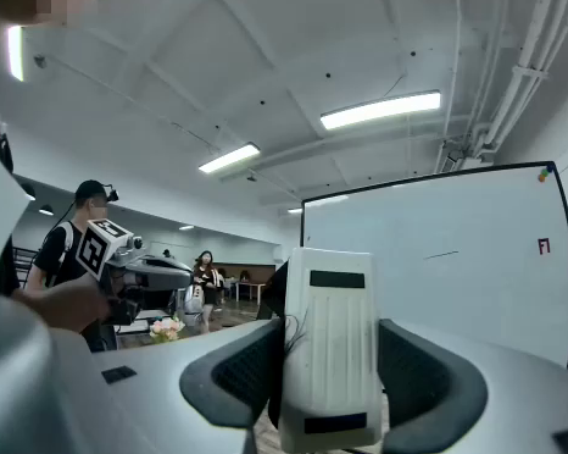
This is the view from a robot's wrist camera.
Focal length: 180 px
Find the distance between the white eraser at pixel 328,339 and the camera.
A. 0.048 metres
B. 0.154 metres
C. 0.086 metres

C

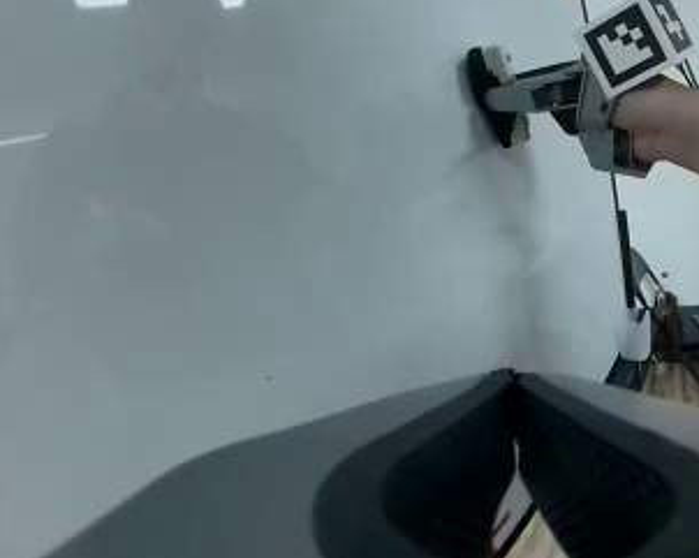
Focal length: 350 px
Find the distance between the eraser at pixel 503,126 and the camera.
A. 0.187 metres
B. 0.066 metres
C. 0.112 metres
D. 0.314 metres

D

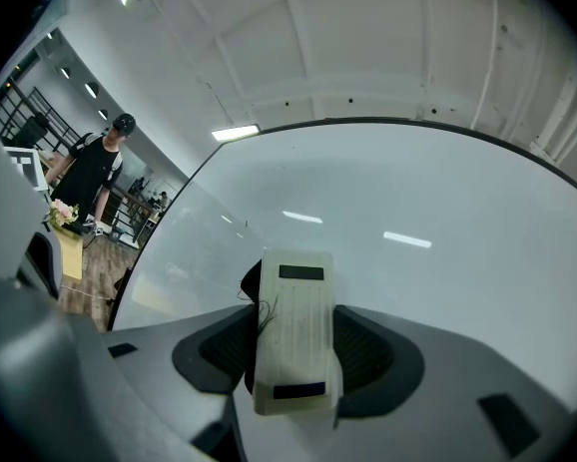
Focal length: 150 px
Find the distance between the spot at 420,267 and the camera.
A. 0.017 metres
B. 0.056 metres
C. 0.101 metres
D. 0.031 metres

C

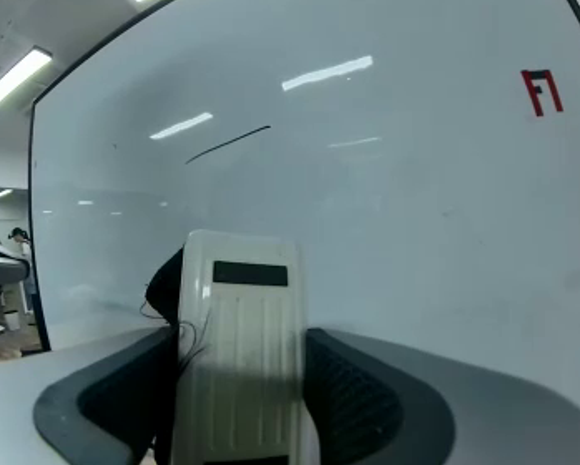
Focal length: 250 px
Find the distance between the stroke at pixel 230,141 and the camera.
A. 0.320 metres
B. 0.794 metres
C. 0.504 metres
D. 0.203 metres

A

